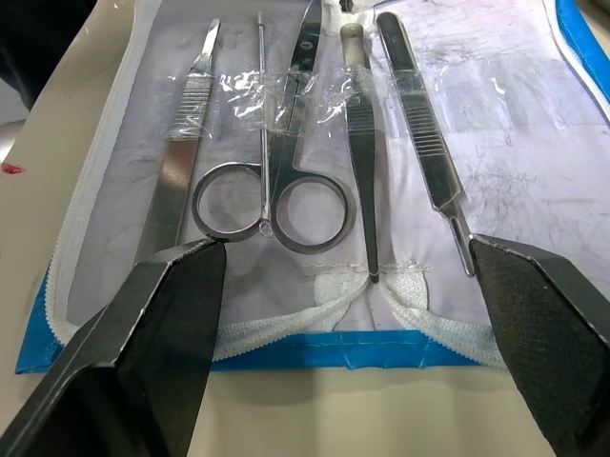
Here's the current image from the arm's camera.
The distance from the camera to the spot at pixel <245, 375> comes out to 92 millimetres.
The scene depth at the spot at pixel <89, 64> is 165 millimetres.
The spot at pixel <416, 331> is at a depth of 93 millimetres.
